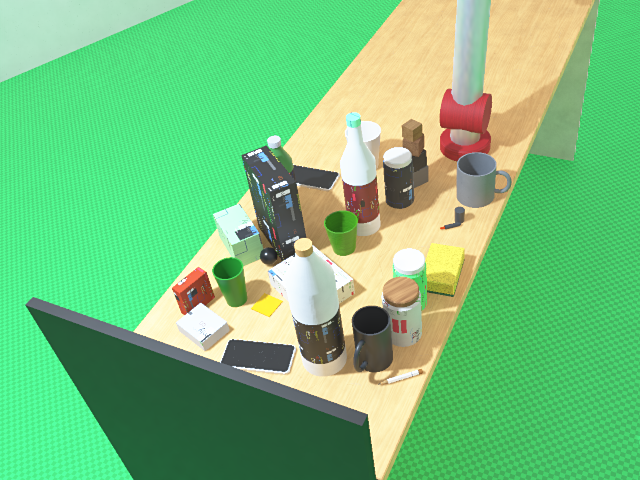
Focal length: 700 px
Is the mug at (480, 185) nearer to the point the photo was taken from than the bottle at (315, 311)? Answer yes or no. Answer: No.
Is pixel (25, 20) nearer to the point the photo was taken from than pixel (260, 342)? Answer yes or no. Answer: No.
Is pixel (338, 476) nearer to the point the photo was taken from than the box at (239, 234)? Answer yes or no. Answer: Yes.
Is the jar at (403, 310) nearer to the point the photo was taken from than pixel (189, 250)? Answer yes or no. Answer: Yes.
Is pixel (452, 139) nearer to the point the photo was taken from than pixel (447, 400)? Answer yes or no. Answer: Yes.
